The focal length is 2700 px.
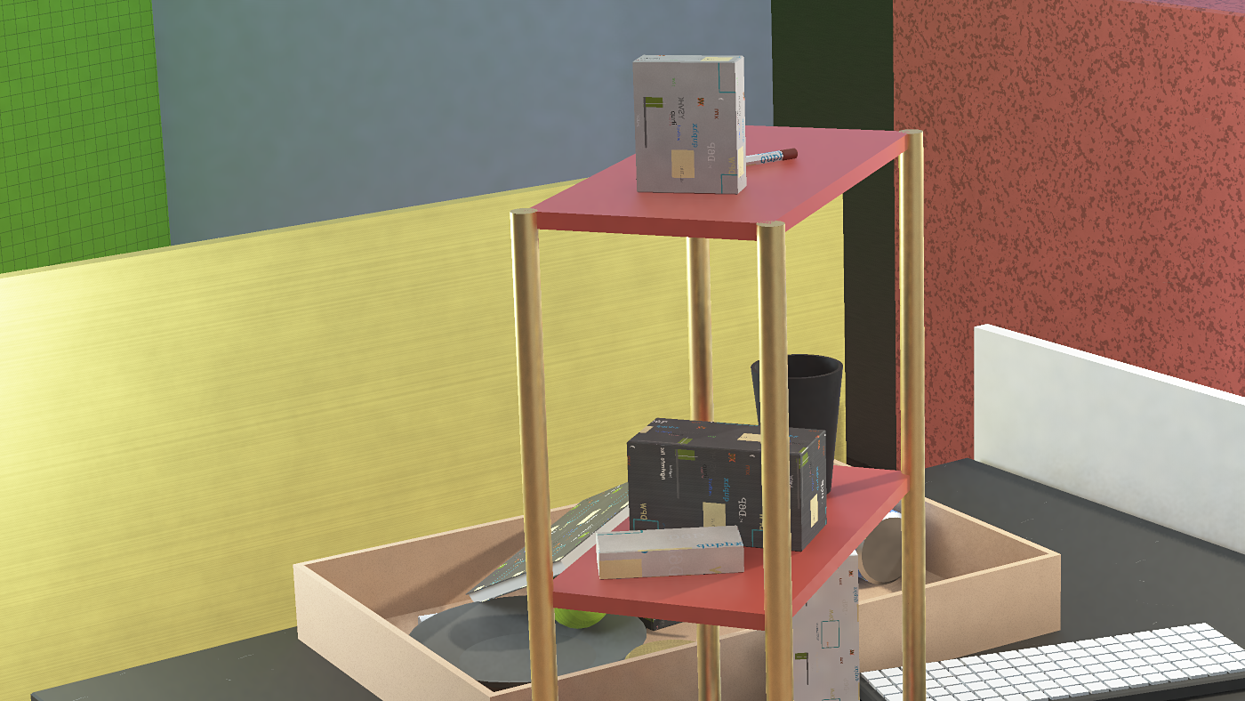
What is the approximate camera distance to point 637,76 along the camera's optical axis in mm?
1825

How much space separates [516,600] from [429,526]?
0.390 meters

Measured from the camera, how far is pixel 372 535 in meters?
2.919

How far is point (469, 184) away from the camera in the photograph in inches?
239.59

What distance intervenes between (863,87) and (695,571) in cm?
306.4

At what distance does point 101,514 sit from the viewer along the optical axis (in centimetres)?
273.5

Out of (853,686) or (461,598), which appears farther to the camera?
(461,598)

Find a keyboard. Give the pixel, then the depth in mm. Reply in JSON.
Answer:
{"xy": [1084, 670], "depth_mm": 2390}

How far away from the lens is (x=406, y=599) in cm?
262.2

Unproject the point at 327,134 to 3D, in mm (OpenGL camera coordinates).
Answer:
(-689, 504, -6323)

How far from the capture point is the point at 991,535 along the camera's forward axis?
8.501 ft

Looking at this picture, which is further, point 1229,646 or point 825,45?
point 825,45

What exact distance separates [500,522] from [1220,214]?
138.4 cm

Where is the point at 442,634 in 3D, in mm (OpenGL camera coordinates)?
(-168, -265, -2526)

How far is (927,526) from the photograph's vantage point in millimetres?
2681

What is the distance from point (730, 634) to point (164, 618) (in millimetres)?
728

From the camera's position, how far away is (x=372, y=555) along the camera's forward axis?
8.504 ft

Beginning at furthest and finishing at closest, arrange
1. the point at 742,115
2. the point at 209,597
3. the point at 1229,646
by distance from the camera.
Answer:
the point at 209,597 > the point at 1229,646 > the point at 742,115
